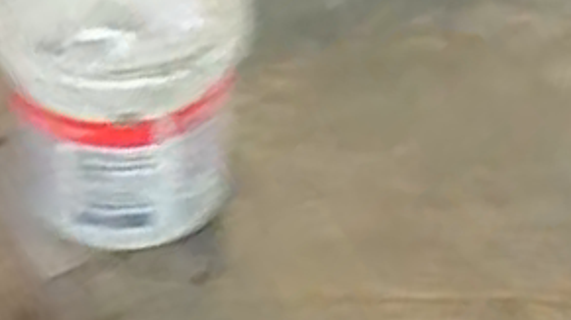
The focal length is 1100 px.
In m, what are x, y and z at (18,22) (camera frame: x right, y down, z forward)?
(-0.335, -0.172, 1.384)

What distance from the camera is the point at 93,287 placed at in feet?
5.126

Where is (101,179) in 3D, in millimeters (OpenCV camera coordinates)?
(-220, 23, 1315)

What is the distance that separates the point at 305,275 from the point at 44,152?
0.477 metres

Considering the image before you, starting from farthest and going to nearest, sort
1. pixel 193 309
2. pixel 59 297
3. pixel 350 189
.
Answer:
1. pixel 350 189
2. pixel 193 309
3. pixel 59 297

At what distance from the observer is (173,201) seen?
1.379 m

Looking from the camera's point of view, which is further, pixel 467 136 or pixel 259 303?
pixel 467 136

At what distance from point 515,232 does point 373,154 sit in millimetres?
266

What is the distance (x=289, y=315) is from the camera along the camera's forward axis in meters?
1.593

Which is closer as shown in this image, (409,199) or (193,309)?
(193,309)

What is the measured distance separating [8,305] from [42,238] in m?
0.206

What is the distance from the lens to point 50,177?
132.8 centimetres

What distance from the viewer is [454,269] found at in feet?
5.486

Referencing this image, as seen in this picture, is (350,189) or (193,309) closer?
(193,309)

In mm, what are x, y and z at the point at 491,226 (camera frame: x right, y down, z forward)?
(326, 106, 1749)

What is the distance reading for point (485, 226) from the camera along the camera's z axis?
1747 mm

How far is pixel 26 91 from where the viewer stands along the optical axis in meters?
1.204

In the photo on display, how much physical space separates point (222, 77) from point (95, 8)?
235 mm

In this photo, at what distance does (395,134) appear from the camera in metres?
1.887

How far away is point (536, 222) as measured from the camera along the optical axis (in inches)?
69.14

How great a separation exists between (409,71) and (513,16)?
0.911 feet

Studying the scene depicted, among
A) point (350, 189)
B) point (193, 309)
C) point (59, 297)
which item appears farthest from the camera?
point (350, 189)

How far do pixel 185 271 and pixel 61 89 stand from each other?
491mm
